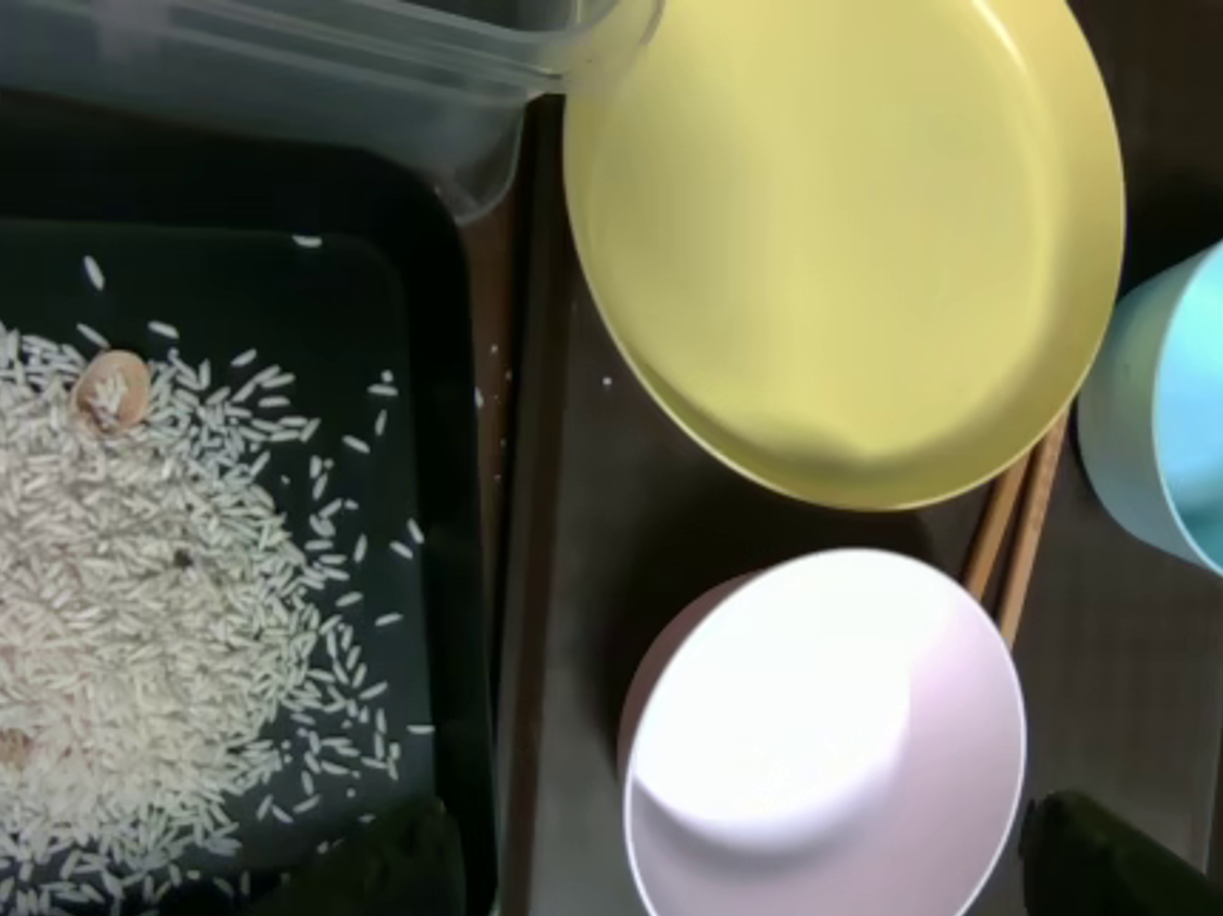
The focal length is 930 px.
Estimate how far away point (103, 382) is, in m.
0.207
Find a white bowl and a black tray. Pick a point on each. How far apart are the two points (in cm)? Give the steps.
White bowl: pixel (826, 706), depth ~ 28.5 cm
Black tray: pixel (9, 194), depth ~ 19.3 cm
Difference in the image plane ~ 22.2 cm
Depth difference = 28.5 - 19.3 = 9.2 cm
Distance = sqrt(difference in the image plane**2 + depth difference**2) = sqrt(22.2**2 + 9.2**2) = 24.0 cm
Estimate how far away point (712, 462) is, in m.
0.270
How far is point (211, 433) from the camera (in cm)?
21.7
